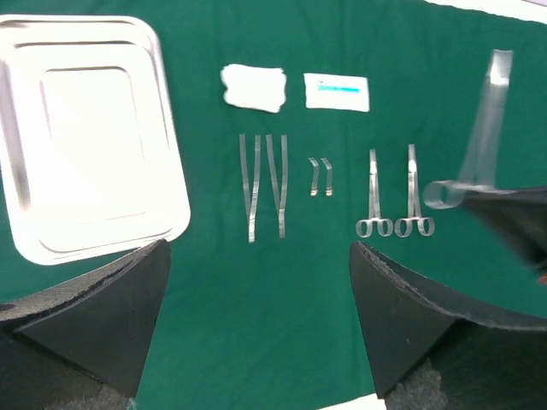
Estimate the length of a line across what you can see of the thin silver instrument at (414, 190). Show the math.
True size ≈ 11.5 cm
Opposite edges: (414, 145), (414, 220)
Size in pixels = 220 − 145 = 75 px
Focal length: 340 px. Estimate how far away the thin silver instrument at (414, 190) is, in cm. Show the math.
Distance = focal length × true size ÷ size in pixels = 340 × 11.5 ÷ 75 = 52.1 cm
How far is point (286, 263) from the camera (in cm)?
43.9
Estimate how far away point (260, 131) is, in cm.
43.2
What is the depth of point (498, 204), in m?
0.281
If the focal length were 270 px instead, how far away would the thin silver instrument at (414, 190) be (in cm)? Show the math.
Distance = focal length × true size ÷ size in pixels = 270 × 11.5 ÷ 75 = 41.4 cm
